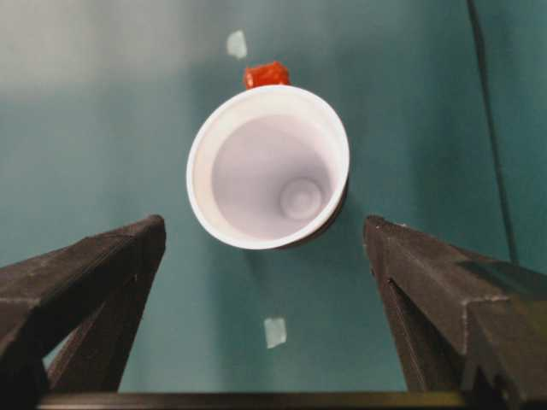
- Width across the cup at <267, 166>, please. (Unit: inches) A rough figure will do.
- 3 inches
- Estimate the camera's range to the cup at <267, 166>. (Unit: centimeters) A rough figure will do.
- 30 centimeters
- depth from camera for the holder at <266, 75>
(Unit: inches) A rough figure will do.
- 11 inches
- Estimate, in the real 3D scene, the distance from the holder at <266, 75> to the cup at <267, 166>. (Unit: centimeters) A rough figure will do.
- 5 centimeters
